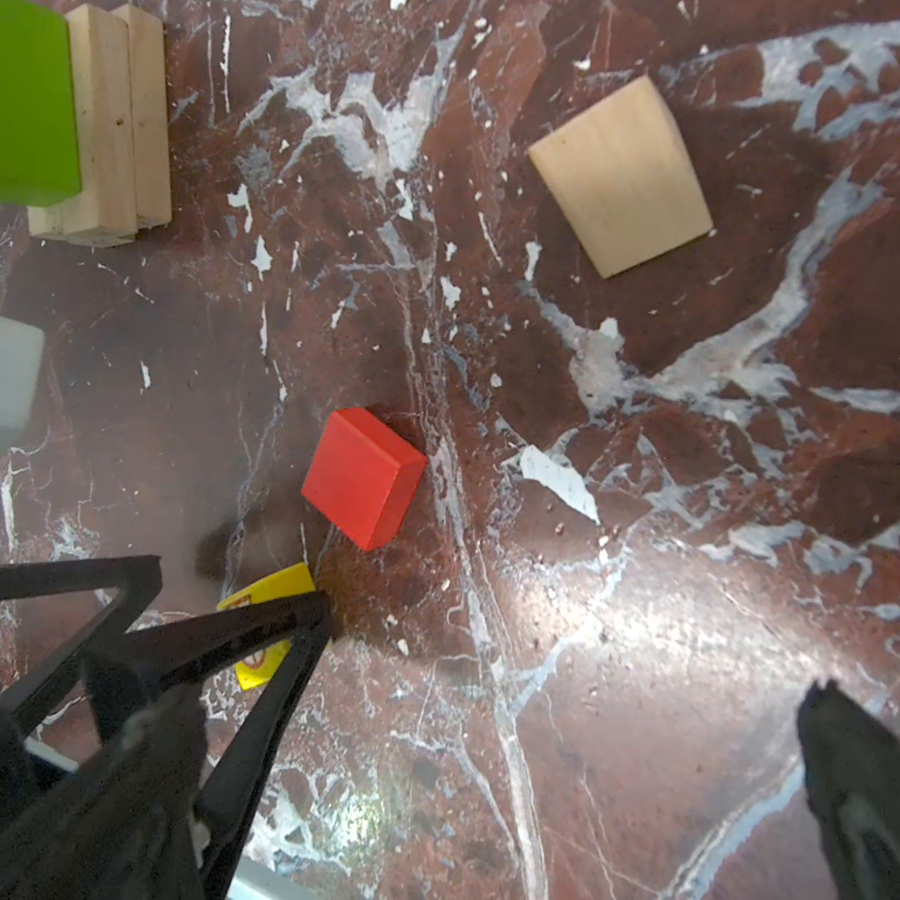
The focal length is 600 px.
If the red cube at x=367, y=466 is nudged a bit to the right in the camera view, does the horizontal gap between it and the tan block at x=615, y=164 shrink? Format: JSON
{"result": "yes"}

When pixel columns are numbered from the left, which object has the smaller column index, the red cube at x=367, y=466 or the tan block at x=615, y=164? Format: JSON
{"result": "the red cube"}

